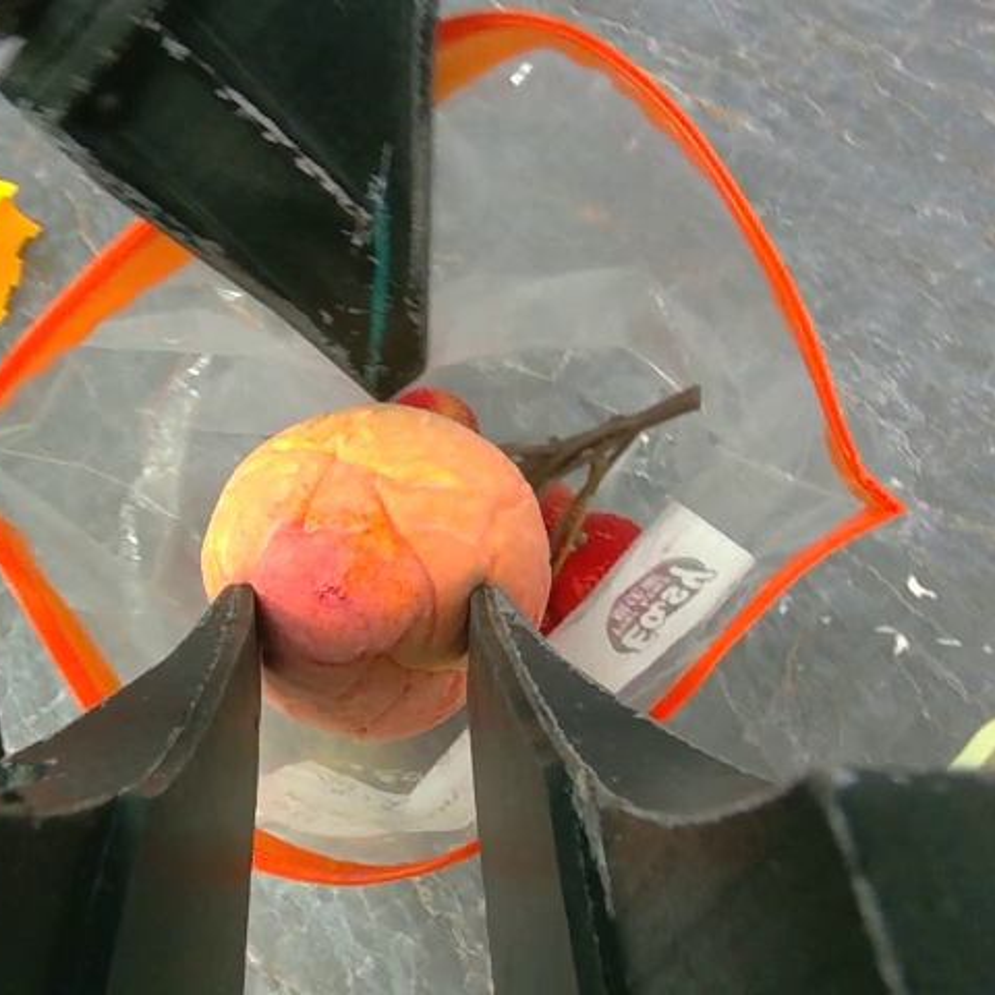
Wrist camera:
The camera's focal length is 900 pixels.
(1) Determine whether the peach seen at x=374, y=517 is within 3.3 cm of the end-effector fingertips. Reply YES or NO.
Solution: YES
